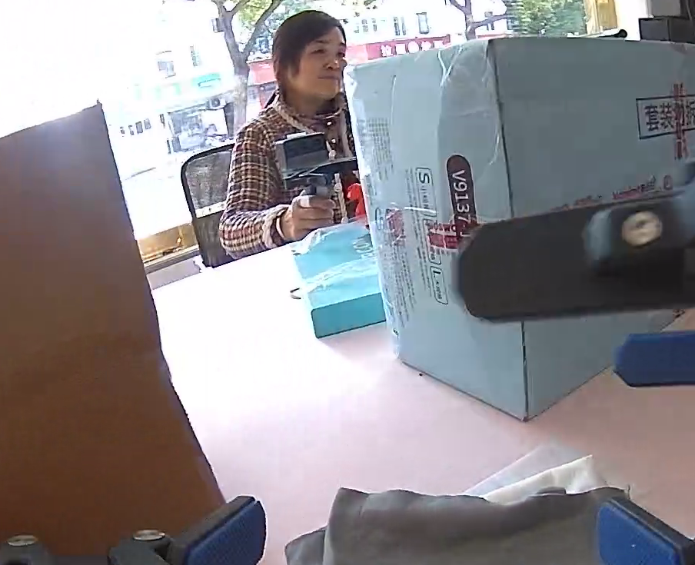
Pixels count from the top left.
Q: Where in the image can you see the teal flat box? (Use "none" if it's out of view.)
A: 342,297
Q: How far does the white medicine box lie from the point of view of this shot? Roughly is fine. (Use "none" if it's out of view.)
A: none
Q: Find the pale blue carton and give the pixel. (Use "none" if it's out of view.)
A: 574,129
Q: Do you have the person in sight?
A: Yes
